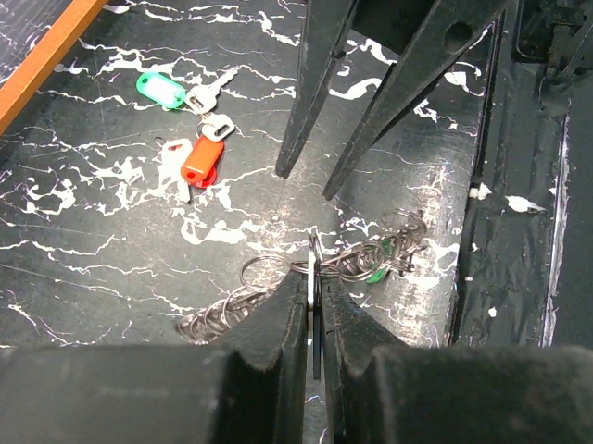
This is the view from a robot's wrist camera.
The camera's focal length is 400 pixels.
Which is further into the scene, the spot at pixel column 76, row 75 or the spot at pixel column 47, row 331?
The spot at pixel column 76, row 75
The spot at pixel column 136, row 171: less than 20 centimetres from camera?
No
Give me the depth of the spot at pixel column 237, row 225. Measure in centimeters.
31.9 centimetres
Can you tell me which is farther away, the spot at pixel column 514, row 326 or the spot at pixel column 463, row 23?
The spot at pixel column 514, row 326
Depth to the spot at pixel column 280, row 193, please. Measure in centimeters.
32.3 centimetres
